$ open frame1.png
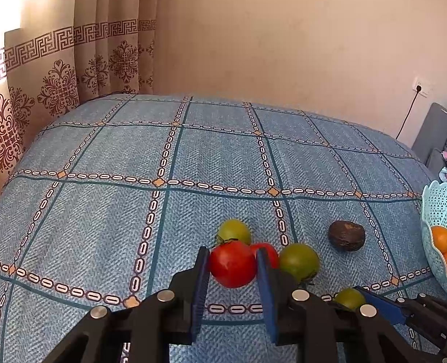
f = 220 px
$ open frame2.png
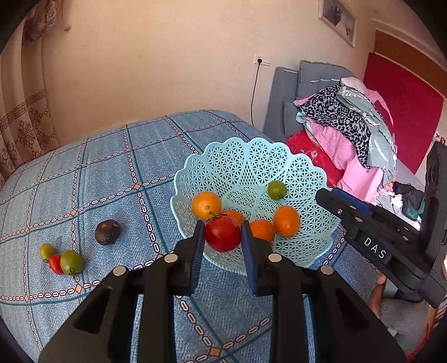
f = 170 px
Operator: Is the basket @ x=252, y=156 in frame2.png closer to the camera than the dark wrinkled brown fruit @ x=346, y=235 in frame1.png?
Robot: no
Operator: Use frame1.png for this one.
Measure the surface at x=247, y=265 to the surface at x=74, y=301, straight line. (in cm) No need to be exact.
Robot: 14cm
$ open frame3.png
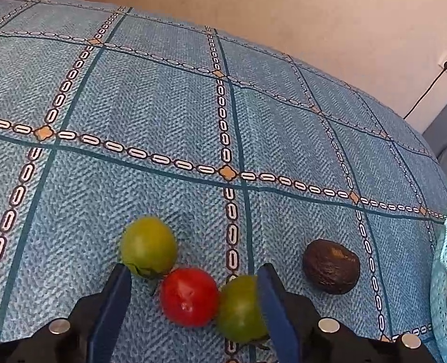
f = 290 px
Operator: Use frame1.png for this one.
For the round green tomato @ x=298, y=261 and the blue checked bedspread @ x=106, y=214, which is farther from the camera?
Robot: the blue checked bedspread
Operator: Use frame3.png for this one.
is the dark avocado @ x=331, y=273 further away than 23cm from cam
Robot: no
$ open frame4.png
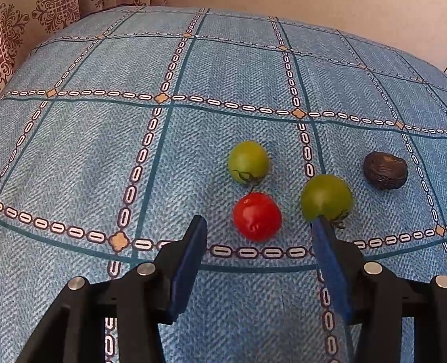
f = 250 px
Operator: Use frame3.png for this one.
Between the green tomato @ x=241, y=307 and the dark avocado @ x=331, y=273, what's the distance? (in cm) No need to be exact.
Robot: 7cm
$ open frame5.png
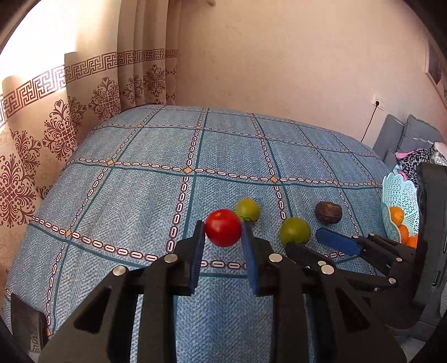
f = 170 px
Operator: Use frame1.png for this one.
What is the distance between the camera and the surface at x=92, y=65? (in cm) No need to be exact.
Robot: 44cm
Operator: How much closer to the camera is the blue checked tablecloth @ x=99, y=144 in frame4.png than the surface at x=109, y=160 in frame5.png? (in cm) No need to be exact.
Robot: 6cm
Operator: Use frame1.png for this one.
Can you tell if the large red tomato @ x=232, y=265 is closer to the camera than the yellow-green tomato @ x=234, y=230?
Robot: yes
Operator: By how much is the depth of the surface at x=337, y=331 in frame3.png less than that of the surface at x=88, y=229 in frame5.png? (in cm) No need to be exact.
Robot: 7cm
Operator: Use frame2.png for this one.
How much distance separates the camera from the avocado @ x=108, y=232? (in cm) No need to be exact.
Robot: 17cm
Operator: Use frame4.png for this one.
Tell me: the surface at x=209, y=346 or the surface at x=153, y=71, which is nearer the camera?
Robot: the surface at x=209, y=346
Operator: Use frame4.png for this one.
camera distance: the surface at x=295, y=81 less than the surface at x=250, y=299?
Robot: no
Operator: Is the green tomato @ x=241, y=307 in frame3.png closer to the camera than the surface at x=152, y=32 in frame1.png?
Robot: yes
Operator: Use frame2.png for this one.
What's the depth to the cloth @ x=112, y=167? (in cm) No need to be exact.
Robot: 29cm
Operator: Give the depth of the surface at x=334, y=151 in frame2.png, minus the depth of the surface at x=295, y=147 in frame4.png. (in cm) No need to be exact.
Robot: 86cm
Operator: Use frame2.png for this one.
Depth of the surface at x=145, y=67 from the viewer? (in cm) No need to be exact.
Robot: 79cm
